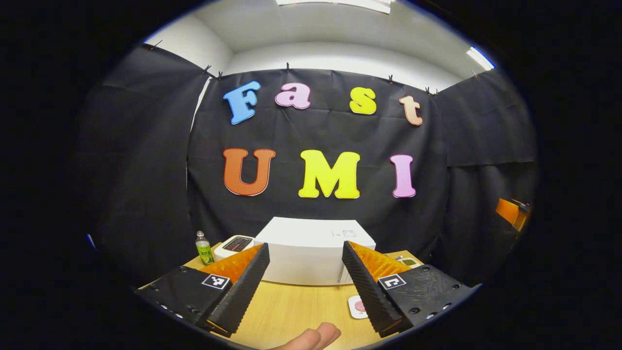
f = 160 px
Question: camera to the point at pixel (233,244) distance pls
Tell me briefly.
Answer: That's 0.50 m.

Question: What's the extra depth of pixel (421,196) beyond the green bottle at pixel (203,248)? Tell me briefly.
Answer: Depth difference is 0.33 m.

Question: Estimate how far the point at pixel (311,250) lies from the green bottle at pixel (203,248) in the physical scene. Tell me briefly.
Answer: Close to 0.43 m.

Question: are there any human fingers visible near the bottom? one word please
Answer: yes

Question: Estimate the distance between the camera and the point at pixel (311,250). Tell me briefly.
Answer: Maybe 0.41 m.

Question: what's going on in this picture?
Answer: a fisheye view from a gripper shows its two black and orange jaws over a wooden table with a white box and a small bottle, in front of a black curtain with big colorful letters on it.

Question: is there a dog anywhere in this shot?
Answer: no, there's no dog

